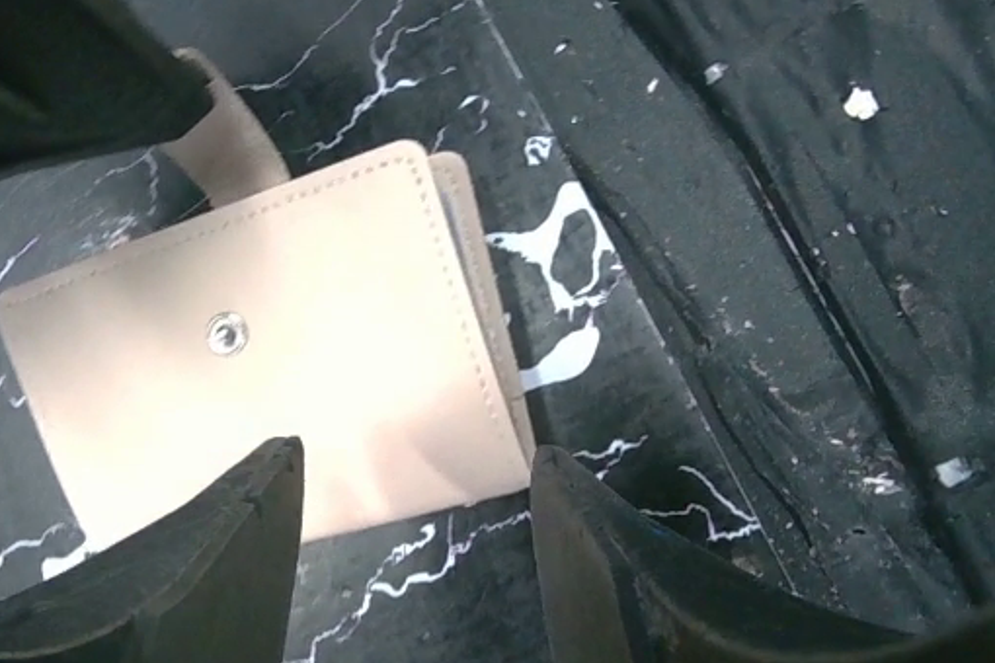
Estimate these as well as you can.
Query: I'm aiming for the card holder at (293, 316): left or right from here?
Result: Left
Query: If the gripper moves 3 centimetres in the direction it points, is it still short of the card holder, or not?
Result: Yep
